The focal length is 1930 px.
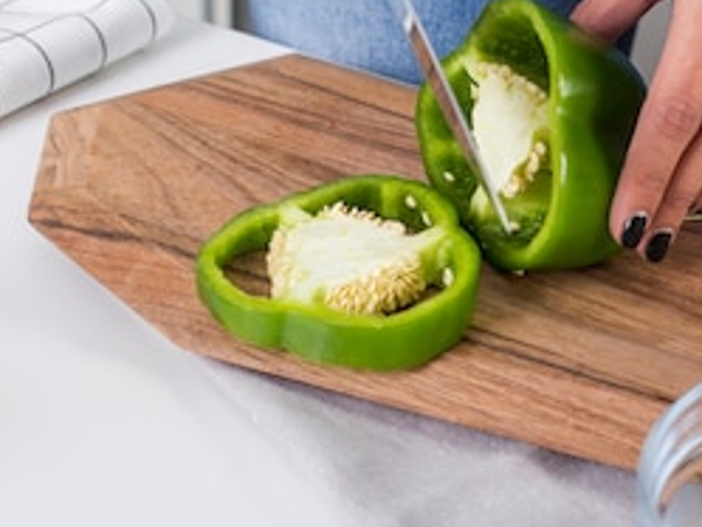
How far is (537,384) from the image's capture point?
2.99 feet

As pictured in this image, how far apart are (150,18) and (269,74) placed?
11 cm

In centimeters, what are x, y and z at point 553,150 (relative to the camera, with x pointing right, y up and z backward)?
(11, 6, -99)

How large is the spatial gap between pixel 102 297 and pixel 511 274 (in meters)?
0.21

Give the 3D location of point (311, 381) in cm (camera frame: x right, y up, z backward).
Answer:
(-2, -6, -92)

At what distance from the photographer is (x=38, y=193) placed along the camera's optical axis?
1.05m

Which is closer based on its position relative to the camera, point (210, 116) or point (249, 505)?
point (249, 505)

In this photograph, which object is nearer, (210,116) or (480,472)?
(480,472)

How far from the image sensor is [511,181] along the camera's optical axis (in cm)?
101

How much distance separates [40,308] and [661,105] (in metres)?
0.33

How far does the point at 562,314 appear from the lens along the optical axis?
0.97 metres

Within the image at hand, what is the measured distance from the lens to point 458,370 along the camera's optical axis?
0.92 meters

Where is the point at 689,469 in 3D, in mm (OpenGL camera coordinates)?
(136, -83, -779)

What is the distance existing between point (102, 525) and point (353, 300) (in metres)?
0.17

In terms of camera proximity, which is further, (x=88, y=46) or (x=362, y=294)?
(x=88, y=46)

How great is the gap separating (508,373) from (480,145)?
0.55ft

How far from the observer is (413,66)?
1293mm

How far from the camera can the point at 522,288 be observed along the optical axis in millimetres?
988

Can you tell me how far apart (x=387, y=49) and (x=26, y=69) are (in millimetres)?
263

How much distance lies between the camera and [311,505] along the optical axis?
0.86 metres

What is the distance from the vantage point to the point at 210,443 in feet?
2.95
